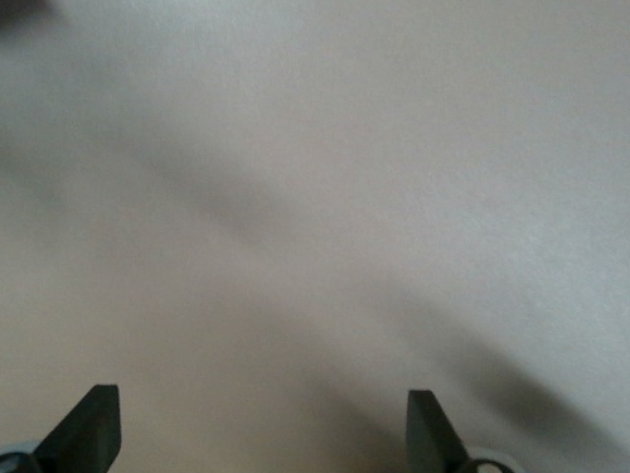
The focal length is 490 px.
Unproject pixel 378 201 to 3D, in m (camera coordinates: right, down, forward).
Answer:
(0.038, -0.021, 0.296)

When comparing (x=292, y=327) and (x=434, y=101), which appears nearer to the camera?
(x=434, y=101)

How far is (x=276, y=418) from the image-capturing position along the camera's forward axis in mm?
326

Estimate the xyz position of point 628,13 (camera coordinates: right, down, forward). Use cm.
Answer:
(17.2, -12.3, 27.2)

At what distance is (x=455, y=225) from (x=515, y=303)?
0.205ft

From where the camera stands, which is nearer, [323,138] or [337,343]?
[323,138]

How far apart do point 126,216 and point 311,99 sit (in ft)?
0.45

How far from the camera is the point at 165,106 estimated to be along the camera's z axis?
0.29 m

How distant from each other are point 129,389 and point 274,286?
0.406ft

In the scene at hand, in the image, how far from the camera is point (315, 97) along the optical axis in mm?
286

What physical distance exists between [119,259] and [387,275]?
171mm

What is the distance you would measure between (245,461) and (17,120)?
0.27 m

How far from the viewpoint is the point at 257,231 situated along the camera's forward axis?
30.2 centimetres

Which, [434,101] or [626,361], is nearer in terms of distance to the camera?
[434,101]

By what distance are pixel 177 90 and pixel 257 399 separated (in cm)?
20.3

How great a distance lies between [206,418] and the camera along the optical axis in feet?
1.07

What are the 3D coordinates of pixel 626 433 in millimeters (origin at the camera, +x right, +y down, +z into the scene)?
(199, 126, 319)

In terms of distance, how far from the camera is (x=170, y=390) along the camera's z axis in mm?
325

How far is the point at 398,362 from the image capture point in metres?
0.32

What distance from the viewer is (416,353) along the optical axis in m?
0.31

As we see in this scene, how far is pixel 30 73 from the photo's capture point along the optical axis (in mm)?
288
